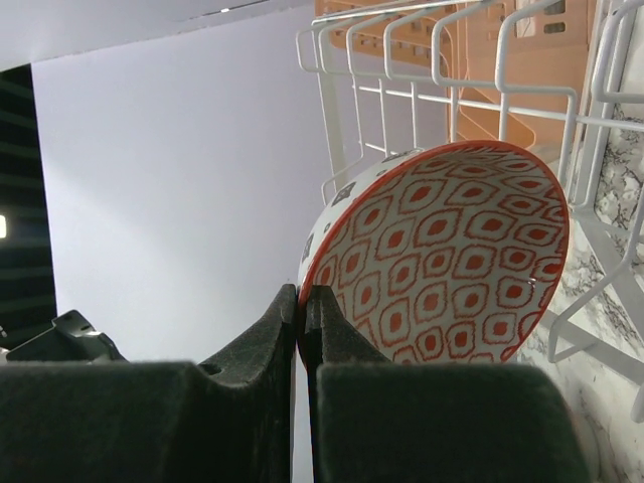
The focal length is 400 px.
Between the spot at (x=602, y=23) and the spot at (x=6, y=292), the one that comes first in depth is the spot at (x=602, y=23).
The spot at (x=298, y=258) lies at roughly 700 mm from the camera.
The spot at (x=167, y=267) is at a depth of 775 mm.
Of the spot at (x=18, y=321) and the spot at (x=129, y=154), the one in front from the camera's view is the spot at (x=129, y=154).
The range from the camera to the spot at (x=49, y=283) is 2258 mm.
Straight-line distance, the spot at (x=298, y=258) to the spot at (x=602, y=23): 520 mm.
